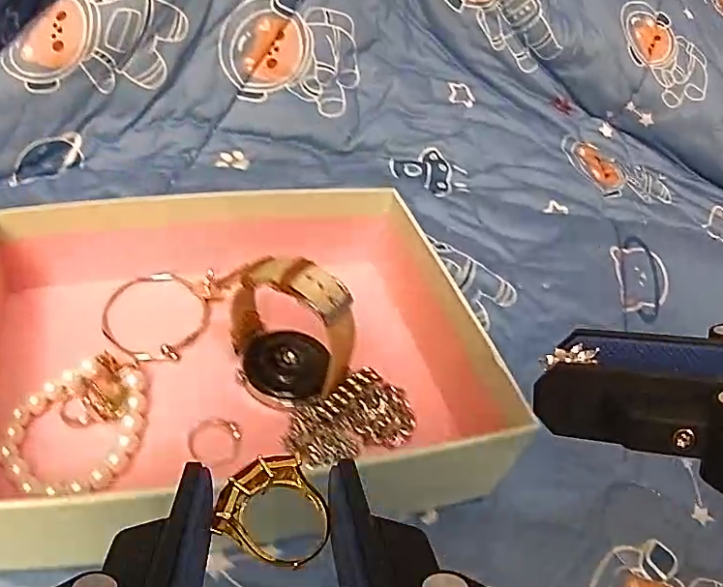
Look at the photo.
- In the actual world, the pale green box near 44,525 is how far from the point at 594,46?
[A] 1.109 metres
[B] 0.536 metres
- B
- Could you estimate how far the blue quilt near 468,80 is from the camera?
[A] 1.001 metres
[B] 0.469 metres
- B
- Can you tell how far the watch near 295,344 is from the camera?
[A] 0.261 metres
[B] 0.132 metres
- A
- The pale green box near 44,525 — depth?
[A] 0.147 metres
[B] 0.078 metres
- A
